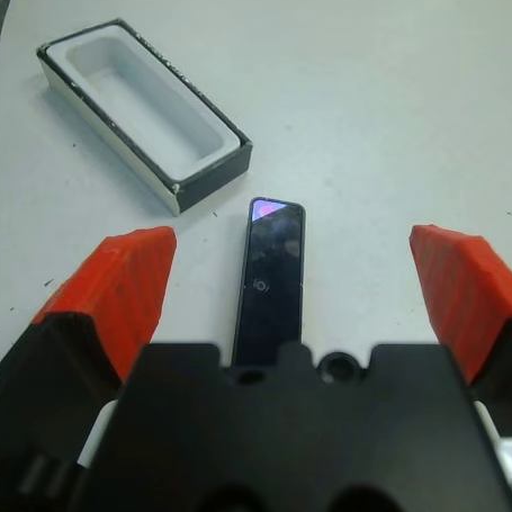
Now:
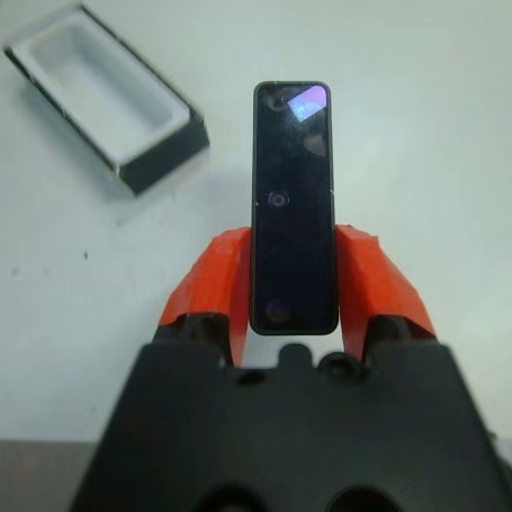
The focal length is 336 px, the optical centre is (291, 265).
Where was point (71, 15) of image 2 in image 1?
[107, 27]
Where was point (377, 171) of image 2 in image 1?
[395, 207]
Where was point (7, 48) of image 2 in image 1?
[41, 50]
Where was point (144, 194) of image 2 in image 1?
[187, 212]
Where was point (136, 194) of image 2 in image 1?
[181, 212]
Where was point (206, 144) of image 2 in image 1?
[245, 170]
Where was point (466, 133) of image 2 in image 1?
[461, 180]
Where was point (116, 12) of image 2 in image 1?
[145, 31]
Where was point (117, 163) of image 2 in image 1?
[173, 181]
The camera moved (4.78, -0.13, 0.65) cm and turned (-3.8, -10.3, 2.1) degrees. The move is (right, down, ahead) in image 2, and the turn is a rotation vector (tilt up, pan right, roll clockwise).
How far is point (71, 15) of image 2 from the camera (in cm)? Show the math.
Match in image 1: (107, 27)
Lens distortion: too large to triangulate
Estimated depth ≈ 16.9 cm
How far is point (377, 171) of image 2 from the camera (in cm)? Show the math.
Match in image 1: (395, 207)
Lens distortion: small
Without the rotation = (395, 207) rotated by (3.8, 10.3, -2.1) degrees = (465, 173)
Parallax in x = 465 − 377 = 88 px
Pixels from centre = 465 − 291 = 174 px
Depth = (focal length × move right − pixels from centre × move ahead) ÷ parallax = (336 × 4.78 − 174 × 0.65) ÷ 88 = (1606.08 − 113.1) ÷ 88 = 1492.98 ÷ 88 = 17.0 cm
